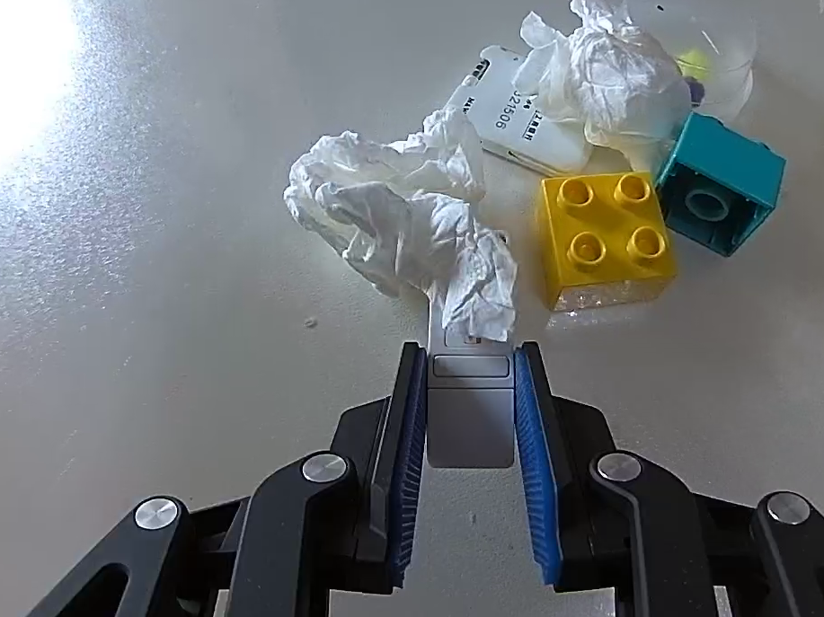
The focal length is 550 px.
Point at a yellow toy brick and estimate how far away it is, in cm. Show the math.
Pixel: (599, 224)
Opposite edges: (541, 247), (666, 230)
Apparent size = √((666 − 541)² + (247 − 230)²) = 126 px
Actual size ≈ 3.3 cm
Distance = focal length × actual size ÷ apparent size = 550 × 3.3 ÷ 126 = 14.4 cm
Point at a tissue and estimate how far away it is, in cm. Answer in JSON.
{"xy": [609, 79], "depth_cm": 14.7}
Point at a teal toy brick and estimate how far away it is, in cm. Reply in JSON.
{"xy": [720, 180], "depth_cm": 13.3}
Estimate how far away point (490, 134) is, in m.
0.17
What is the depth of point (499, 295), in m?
0.12
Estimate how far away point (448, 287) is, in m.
0.13
